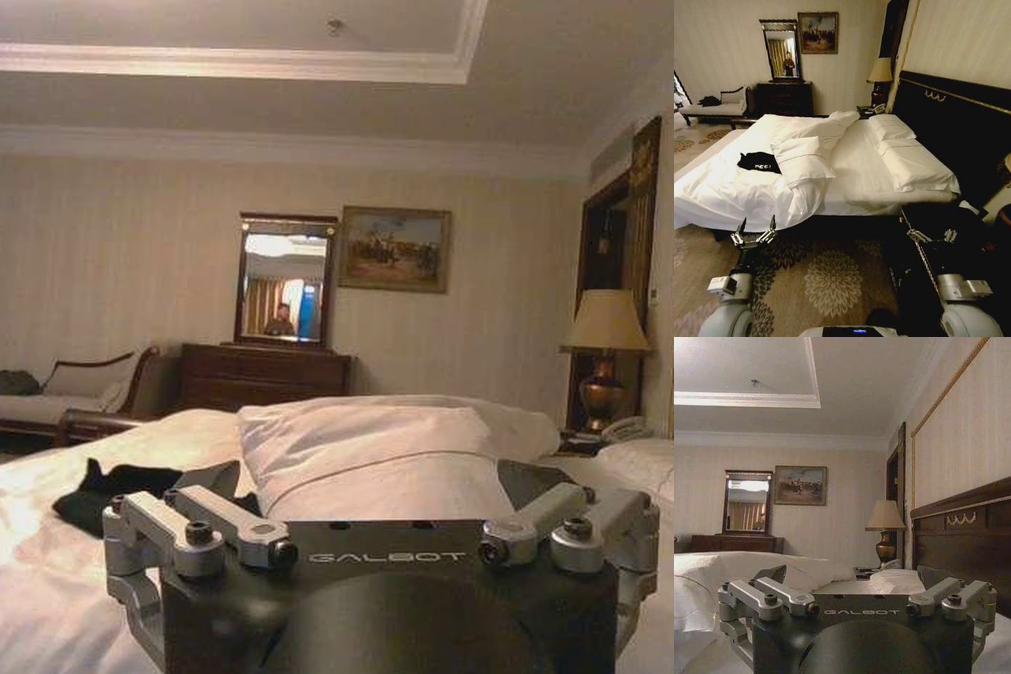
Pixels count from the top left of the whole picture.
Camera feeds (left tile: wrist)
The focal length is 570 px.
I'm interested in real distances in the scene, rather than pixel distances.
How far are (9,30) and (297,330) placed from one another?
246.2 cm

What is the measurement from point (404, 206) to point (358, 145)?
55.8 centimetres

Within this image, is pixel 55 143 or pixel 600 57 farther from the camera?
pixel 55 143

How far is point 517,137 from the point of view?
3876mm

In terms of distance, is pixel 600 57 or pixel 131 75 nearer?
pixel 600 57

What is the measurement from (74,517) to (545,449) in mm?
1439

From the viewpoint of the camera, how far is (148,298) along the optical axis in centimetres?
424.6

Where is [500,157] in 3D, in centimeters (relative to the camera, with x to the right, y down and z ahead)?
(116.4, -127.9, 404.3)

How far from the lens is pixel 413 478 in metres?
0.744

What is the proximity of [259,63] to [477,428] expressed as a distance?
117.30 inches

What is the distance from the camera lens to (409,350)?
408.1cm

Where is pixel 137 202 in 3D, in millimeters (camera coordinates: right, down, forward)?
(-1502, -1012, 4265)

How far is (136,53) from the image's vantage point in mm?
3271

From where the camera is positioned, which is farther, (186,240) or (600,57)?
(186,240)

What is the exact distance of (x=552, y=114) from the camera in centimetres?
348.9

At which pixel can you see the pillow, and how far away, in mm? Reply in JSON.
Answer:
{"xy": [372, 454], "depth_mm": 809}

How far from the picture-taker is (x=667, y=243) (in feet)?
8.781

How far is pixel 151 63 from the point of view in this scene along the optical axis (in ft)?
10.769
